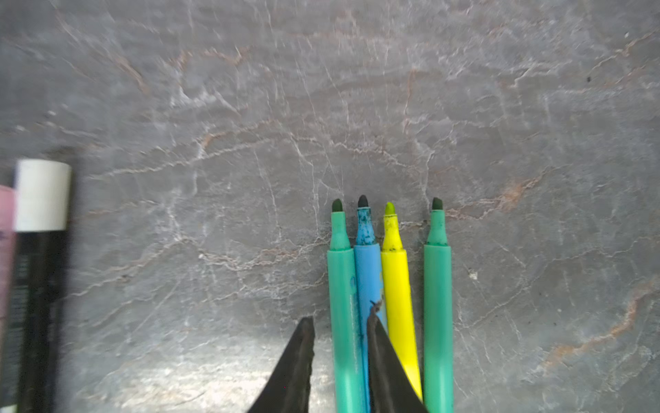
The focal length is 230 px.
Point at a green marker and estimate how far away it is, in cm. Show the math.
Position in the image: (438, 323)
Opposite edges: (424, 305), (451, 305)
Span in pixels = 451 - 424 = 27 px
Physical span ~ 1.4 cm
Distance = focal length * physical span / span in pixels = 230 * 1.4 / 27 = 11.9 cm
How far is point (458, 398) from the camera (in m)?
0.138
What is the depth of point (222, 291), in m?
0.126
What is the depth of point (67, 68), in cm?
12.6
